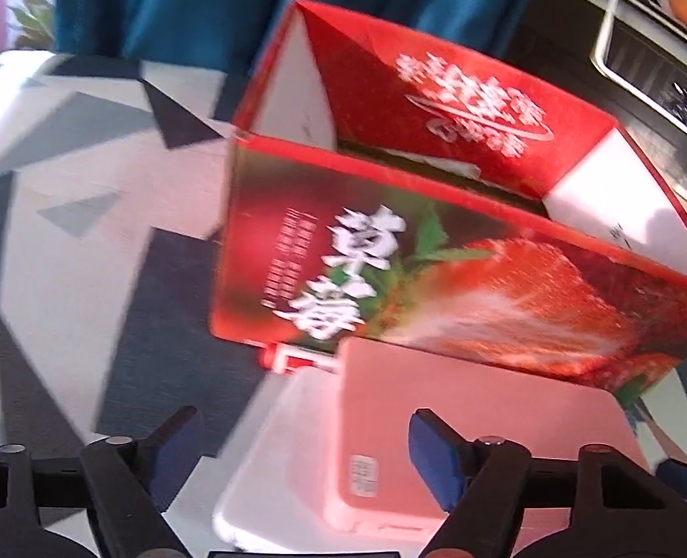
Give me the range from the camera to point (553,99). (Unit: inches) 14.6
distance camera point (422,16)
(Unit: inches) 19.2
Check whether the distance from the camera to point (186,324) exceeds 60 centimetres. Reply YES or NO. NO.
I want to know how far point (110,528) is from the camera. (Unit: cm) 6.1
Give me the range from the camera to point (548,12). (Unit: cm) 88.1
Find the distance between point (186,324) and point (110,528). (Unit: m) 0.206
